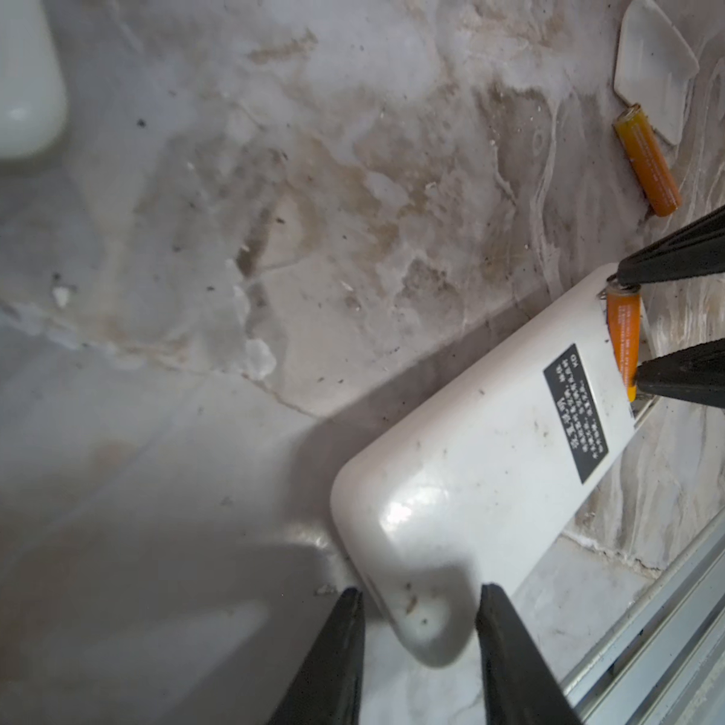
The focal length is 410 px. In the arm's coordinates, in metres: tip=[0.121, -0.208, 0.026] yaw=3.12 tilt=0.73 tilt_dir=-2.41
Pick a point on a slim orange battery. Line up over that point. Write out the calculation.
Slim orange battery: at (632, 127)
Where the gripper would land: (417, 617)
Offset right in the image ≈ 0.105 m
Offset up in the image ≈ 0.143 m
Image right, in the arm's axes = (cos(yaw), sin(yaw)) = (cos(3.12), sin(3.12)) = (-1.000, 0.022)
Image up, in the arm's axes = (-sin(yaw), cos(yaw)) = (-0.022, -1.000)
Move = offset right · image right + offset up · image up = 0.105 · (-1.000, 0.022) + 0.143 · (-0.022, -1.000) = (-0.108, -0.141) m
New position = tip + move = (0.121, -0.208) + (-0.108, -0.141) = (0.013, -0.349) m
Distance to move = √((-0.108)² + (-0.141)²) = 0.178 m
Already lined up (within 0.02 m)? 0.178 ≥ 0.02, so no
